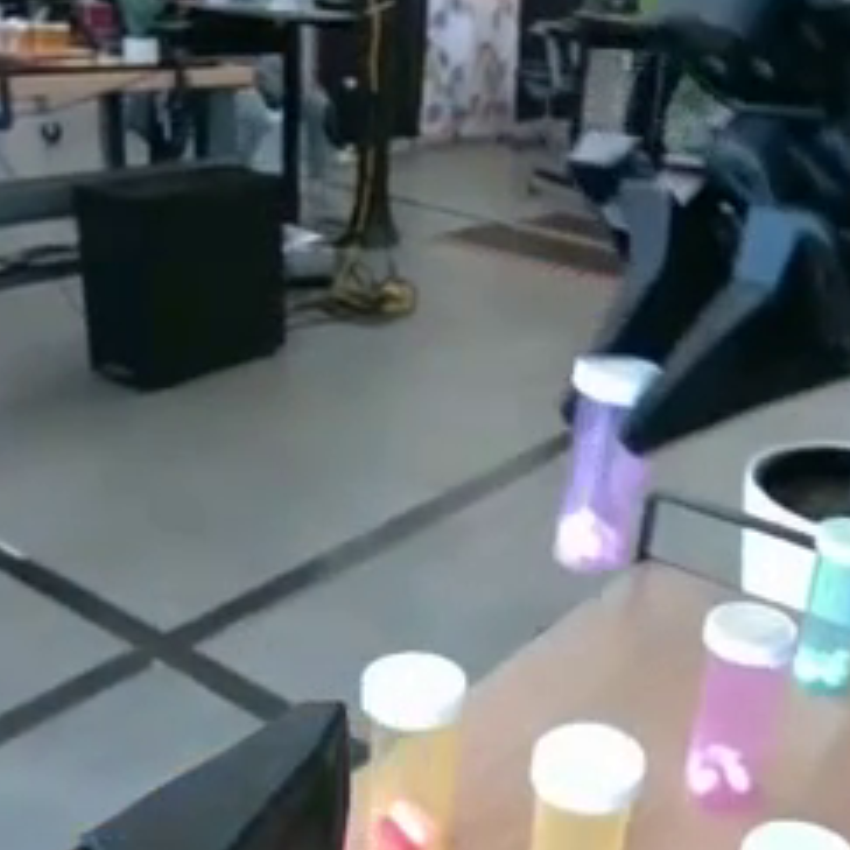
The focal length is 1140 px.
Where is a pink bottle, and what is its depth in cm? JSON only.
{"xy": [592, 498], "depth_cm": 34.2}
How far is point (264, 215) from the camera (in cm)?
346.8
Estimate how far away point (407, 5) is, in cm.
500.4
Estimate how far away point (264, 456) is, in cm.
299.3
